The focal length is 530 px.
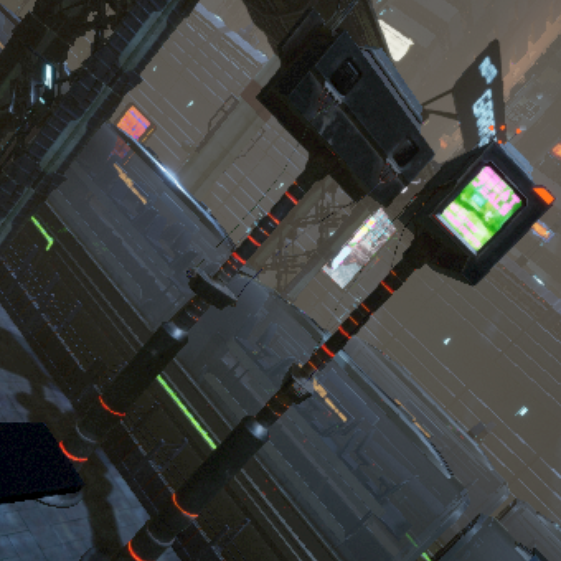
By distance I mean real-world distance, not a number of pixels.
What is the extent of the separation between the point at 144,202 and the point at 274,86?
7649mm

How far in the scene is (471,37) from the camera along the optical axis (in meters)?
56.8

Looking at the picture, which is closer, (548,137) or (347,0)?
(347,0)

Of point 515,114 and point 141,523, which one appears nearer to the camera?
point 141,523

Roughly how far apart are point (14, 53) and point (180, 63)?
1498 inches

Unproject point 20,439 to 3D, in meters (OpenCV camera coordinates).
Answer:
(-0.98, 0.63, 2.08)

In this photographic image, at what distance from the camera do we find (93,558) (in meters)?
9.08

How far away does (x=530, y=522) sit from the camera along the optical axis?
28900 mm

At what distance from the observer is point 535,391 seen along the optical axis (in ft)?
101

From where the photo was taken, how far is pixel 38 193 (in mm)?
13953

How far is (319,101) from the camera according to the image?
8344mm

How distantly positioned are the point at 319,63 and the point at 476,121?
44.1 ft

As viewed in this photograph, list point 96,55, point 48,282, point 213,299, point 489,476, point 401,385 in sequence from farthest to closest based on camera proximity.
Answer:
1. point 401,385
2. point 489,476
3. point 48,282
4. point 96,55
5. point 213,299

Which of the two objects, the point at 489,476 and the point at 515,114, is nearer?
the point at 489,476

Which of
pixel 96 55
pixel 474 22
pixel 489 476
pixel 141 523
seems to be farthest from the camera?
pixel 474 22

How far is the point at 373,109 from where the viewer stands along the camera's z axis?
28.6 ft

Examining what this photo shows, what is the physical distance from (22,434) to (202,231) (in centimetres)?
4359

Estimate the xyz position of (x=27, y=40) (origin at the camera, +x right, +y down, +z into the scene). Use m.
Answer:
(-5.85, -5.50, 14.33)

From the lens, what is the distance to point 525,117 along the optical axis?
4671cm

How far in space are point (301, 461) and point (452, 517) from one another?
502 cm

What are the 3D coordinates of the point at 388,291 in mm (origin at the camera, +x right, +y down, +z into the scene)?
(1724, 207, 8160)

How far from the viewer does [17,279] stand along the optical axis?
14583 mm

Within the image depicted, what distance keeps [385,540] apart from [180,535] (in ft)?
28.3
